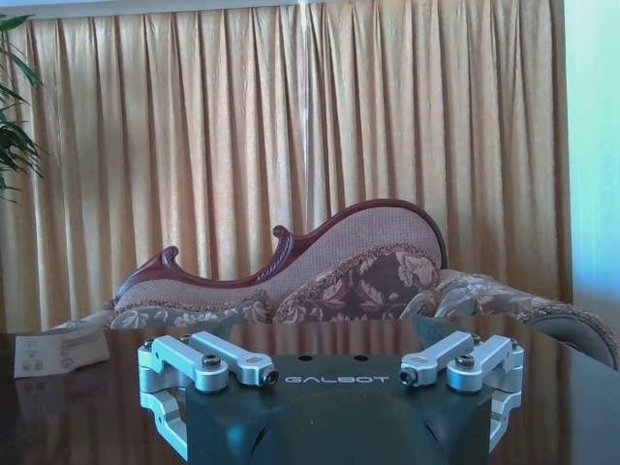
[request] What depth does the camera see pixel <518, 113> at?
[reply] 2.36m
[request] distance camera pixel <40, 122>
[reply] 2.39m
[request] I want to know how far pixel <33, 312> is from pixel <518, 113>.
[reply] 3.35m
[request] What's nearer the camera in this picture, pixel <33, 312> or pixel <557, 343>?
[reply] Pixel <557, 343>
